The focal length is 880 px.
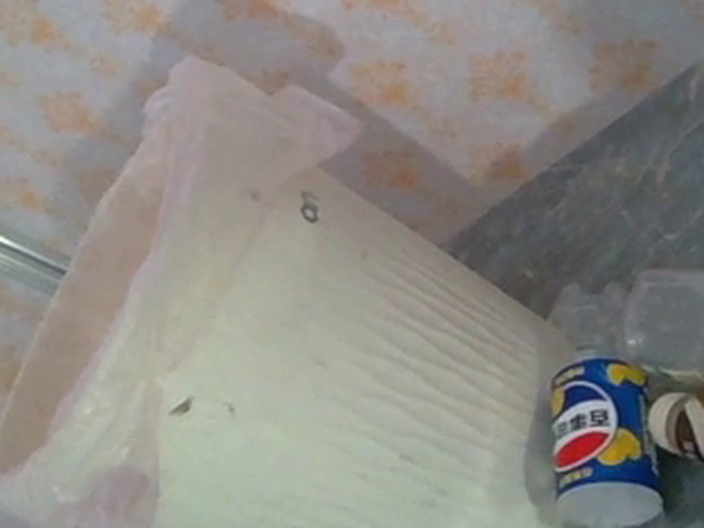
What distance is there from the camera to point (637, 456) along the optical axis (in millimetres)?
459

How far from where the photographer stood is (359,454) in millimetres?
465

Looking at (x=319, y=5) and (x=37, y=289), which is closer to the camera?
(x=319, y=5)

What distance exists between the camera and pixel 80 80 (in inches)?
29.58

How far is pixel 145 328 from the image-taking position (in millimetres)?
402

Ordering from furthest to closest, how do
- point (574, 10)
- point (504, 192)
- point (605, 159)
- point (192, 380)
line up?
point (504, 192) > point (605, 159) > point (574, 10) > point (192, 380)

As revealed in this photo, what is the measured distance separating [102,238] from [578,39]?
1.223 feet

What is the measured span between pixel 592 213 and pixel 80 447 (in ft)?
1.351

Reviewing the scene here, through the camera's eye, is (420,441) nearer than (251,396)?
No

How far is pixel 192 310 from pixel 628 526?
244mm

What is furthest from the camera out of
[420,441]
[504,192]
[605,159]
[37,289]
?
[37,289]

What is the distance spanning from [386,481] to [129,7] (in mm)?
418

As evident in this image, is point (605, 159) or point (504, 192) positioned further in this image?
point (504, 192)

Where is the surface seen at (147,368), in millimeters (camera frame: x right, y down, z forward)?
(-90, 47, 403)

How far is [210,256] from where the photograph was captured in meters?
0.421

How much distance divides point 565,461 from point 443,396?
7.5cm

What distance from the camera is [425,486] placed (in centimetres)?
48.7

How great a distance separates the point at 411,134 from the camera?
73.8 cm

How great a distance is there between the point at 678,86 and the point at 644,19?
5.9cm

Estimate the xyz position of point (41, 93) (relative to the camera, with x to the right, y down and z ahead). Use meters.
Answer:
(-0.263, -0.146, 0.771)

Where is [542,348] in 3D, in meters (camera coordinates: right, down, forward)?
(0.121, 0.053, 0.552)

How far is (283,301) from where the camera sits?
439mm

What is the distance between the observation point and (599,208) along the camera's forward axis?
25.59 inches
